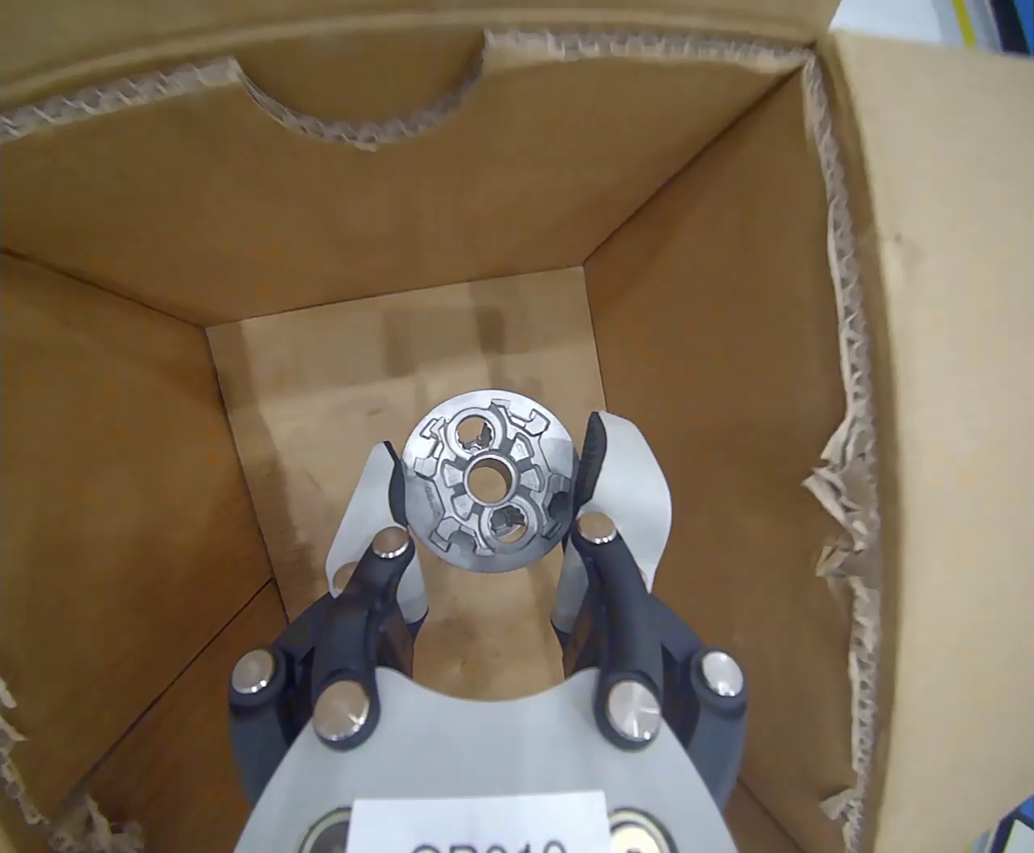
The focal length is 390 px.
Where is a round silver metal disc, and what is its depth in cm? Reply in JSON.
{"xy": [489, 463], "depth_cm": 11.5}
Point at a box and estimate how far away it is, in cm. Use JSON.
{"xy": [278, 229], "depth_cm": 12.7}
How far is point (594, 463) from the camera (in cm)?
10.2
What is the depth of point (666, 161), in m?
0.131
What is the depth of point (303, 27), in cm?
6.5
